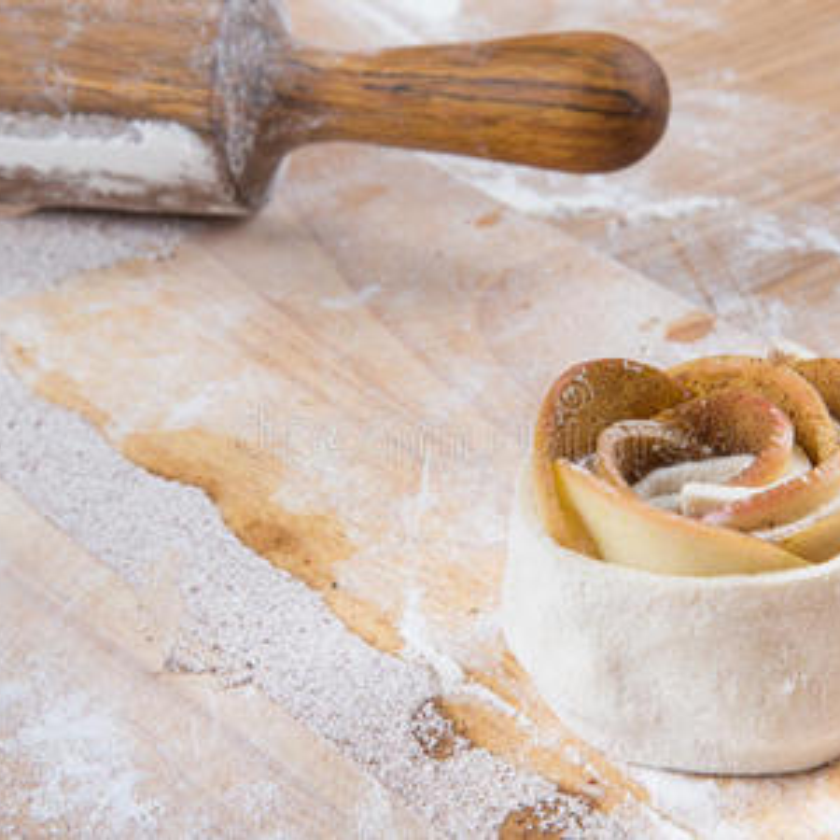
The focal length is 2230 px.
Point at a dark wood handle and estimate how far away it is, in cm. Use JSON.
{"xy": [485, 99], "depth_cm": 52.6}
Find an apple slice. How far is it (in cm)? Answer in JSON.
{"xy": [662, 533], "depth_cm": 38.1}
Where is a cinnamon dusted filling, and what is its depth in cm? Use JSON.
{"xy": [721, 463], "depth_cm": 40.6}
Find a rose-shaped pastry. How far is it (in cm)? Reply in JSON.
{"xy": [721, 558], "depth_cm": 38.2}
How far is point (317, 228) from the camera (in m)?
0.572
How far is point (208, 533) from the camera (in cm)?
45.8
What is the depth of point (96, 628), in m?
0.434
